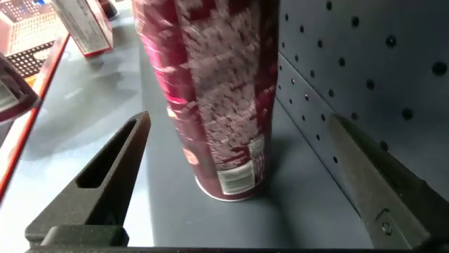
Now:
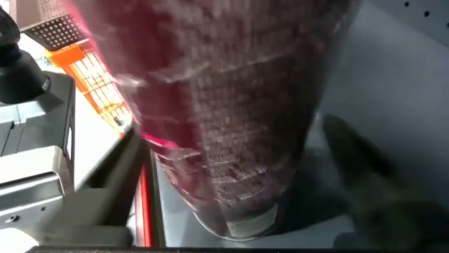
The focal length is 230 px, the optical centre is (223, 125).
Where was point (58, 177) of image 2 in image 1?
out of view
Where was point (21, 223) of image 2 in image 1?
out of view
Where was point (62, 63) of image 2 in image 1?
hidden
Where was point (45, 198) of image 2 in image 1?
out of view
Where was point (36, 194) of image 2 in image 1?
out of view
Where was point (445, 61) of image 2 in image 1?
[290, 117]
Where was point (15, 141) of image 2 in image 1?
out of view
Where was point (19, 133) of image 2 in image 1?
out of view
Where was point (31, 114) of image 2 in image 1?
out of view
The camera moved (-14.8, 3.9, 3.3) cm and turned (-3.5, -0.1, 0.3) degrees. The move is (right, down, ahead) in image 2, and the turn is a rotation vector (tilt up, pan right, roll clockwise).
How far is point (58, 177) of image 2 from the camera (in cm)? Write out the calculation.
Same point in image 1: out of view, so can't triangulate
Depth ≈ 33.5 cm
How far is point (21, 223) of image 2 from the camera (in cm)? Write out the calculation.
Same point in image 1: out of view, so can't triangulate
Depth ≈ 30.3 cm
